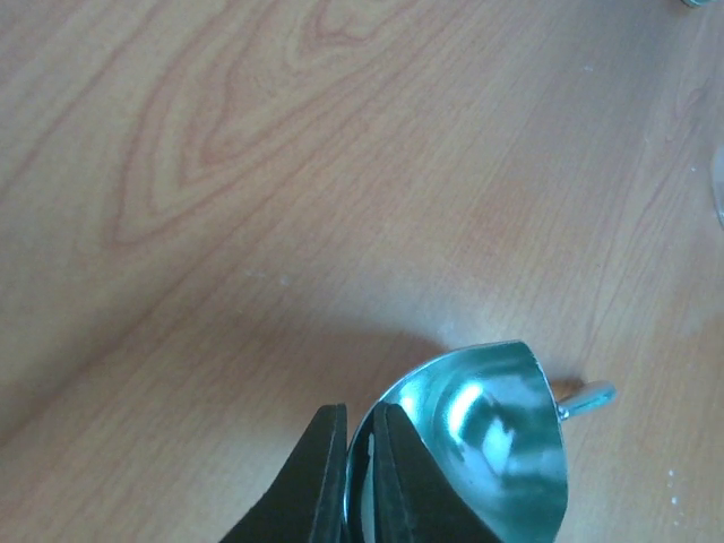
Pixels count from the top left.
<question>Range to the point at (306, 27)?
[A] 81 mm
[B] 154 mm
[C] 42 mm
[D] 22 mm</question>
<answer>B</answer>
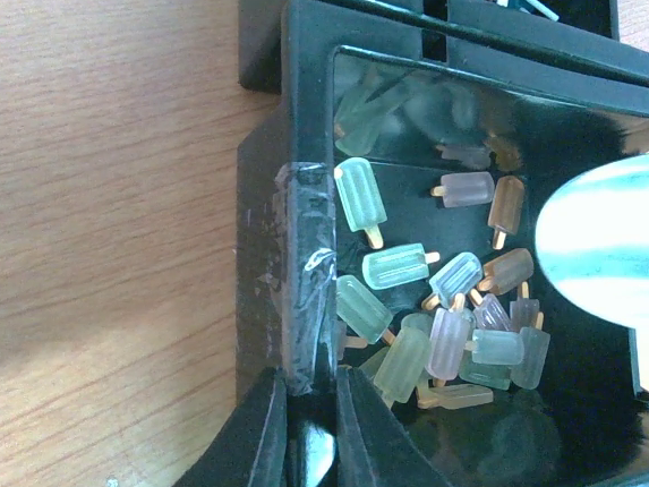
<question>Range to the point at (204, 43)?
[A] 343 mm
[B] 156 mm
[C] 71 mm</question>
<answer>B</answer>
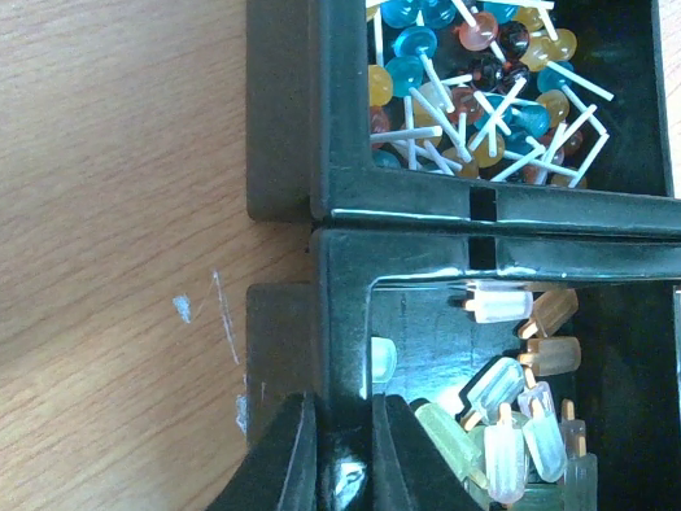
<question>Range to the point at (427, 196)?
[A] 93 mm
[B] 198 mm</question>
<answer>A</answer>
